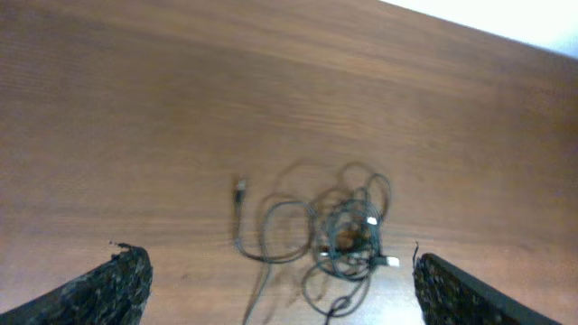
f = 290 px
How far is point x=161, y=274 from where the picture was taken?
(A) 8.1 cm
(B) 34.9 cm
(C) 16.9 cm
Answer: B
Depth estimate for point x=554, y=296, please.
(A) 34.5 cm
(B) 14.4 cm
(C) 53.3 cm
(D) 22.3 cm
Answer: C
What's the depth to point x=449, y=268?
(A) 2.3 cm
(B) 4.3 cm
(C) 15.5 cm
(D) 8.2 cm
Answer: D
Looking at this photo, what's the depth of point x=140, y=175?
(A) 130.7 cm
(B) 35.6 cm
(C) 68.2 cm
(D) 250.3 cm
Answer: B
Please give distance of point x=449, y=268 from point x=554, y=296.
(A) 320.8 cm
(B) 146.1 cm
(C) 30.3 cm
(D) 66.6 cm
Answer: D
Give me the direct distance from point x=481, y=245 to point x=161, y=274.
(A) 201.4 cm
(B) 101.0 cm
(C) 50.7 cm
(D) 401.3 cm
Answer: C
